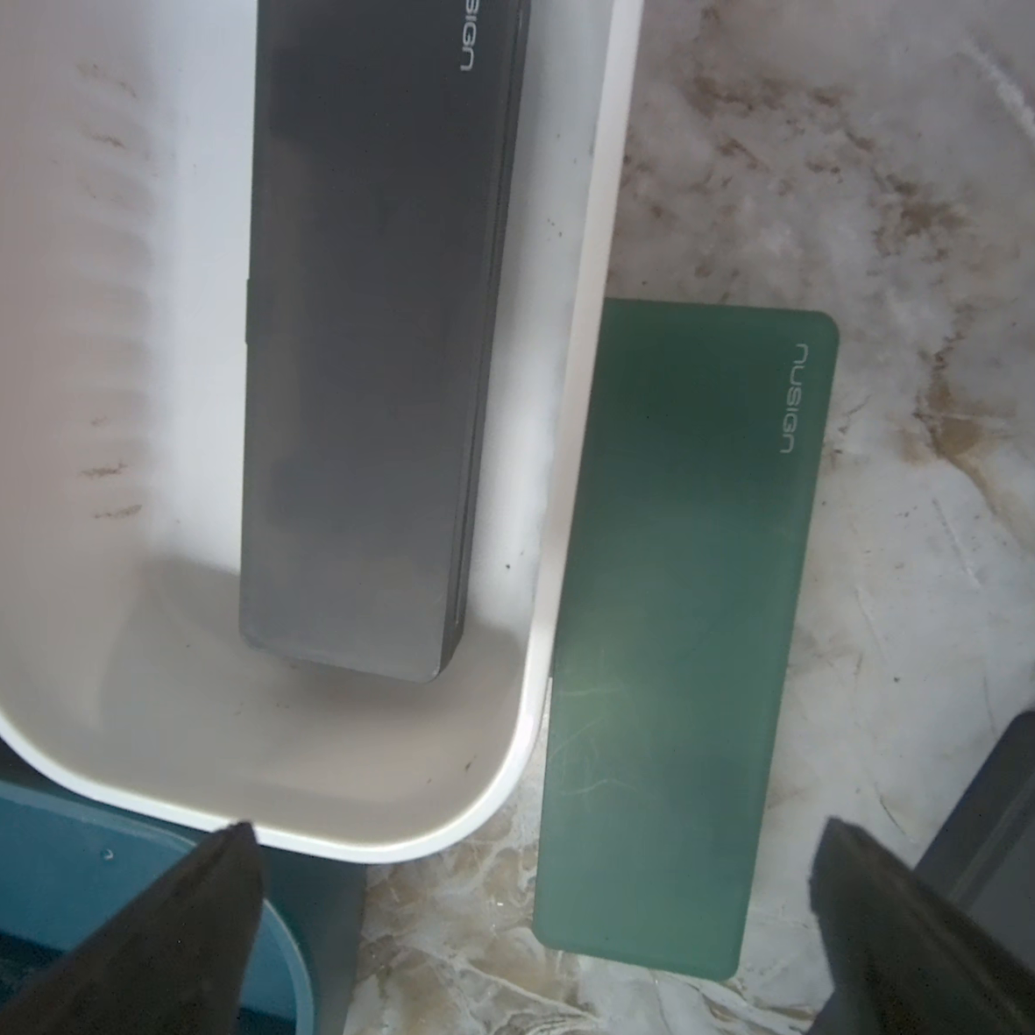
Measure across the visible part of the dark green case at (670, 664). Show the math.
Physical span ≈ 19.4 cm
Endpoints: (627, 960), (723, 307)
Span in pixels = √((723 − 627)² + (960 − 307)²) = 660 px
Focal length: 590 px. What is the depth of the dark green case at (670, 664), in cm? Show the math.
Distance from the camera = focal length × physical span ÷ span in pixels = 590 × 19.4 ÷ 660 = 17.3 cm
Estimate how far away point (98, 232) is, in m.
0.179
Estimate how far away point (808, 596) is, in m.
0.193
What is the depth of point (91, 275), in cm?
17.9
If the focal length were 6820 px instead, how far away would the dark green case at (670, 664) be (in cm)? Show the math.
Distance from the camera = focal length × physical span ÷ span in pixels = 6820 × 19.4 ÷ 660 = 200.5 cm
